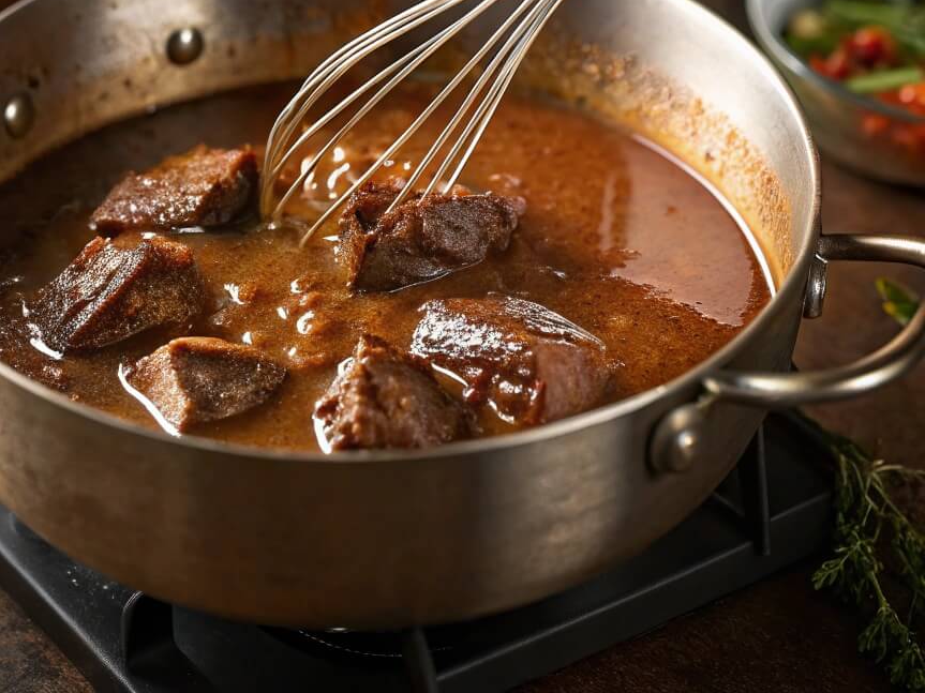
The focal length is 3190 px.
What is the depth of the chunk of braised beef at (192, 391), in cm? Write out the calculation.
Edge pixels: (136, 399), (271, 358)
Physical size ≈ 3.7 cm
Apparent size = √((271 − 136)² + (399 − 358)²) = 141 px
Distance = focal length × physical size / apparent size = 3190 × 3.7 / 141 = 83.7 cm
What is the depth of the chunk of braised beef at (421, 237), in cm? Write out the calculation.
Edge pixels: (340, 235), (514, 235)
Physical size ≈ 4.8 cm
Apparent size = 514 − 340 = 174 px
Distance = focal length × physical size / apparent size = 3190 × 4.8 / 174 = 88.0 cm
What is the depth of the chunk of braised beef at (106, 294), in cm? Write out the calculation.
Edge pixels: (30, 316), (196, 263)
Physical size ≈ 4.7 cm
Apparent size = √((196 − 30)² + (316 − 263)²) = 174 px
Distance = focal length × physical size / apparent size = 3190 × 4.7 / 174 = 86.2 cm
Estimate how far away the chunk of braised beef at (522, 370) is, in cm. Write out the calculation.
Edge pixels: (416, 323), (602, 396)
Physical size ≈ 5.2 cm
Apparent size = √((602 − 416)² + (396 − 323)²) = 200 px
Distance = focal length × physical size / apparent size = 3190 × 5.2 / 200 = 82.9 cm
